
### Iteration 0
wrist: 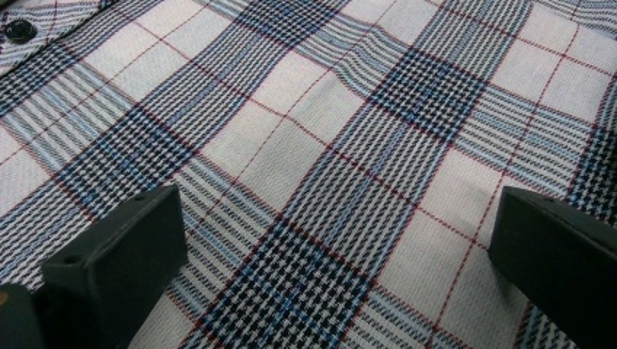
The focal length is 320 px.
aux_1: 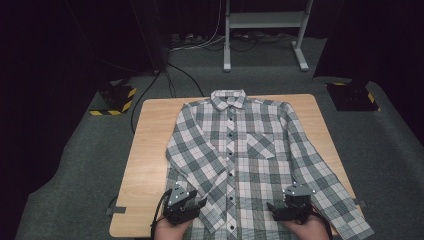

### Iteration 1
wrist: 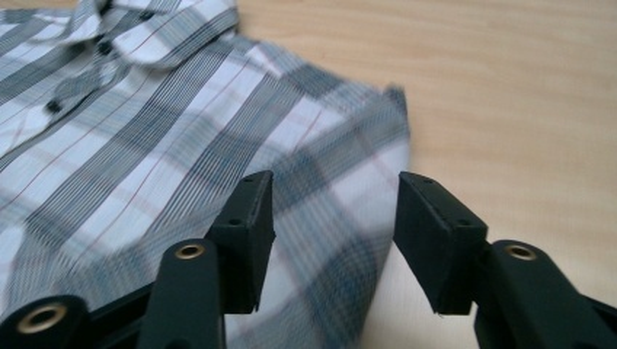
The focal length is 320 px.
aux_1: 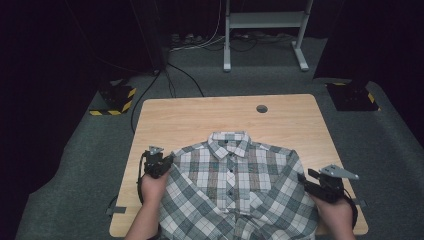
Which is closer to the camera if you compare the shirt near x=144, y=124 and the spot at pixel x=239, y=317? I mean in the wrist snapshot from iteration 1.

the spot at pixel x=239, y=317

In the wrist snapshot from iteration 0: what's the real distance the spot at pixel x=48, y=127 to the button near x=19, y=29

approx 5.3 cm

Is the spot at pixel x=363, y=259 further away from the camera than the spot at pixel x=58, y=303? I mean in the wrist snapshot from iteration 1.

Yep

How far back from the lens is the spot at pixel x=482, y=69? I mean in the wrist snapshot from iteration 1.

22.7 cm, roughly.

